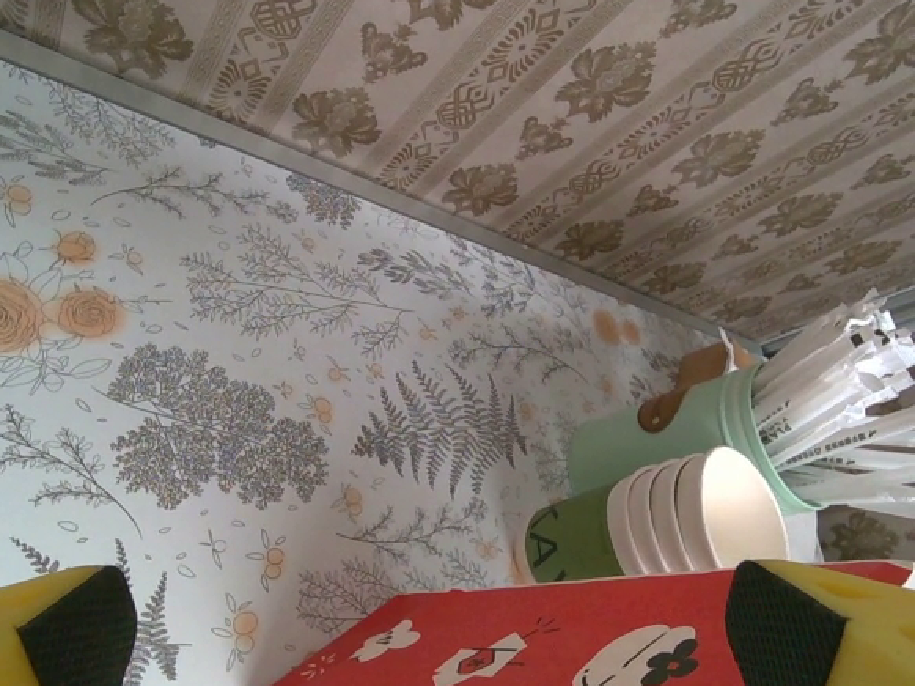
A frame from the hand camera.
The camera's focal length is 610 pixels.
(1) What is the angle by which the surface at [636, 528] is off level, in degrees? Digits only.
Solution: 87
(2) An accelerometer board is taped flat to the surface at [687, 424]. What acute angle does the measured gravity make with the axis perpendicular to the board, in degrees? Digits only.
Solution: 89
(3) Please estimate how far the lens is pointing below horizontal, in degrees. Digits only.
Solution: 44
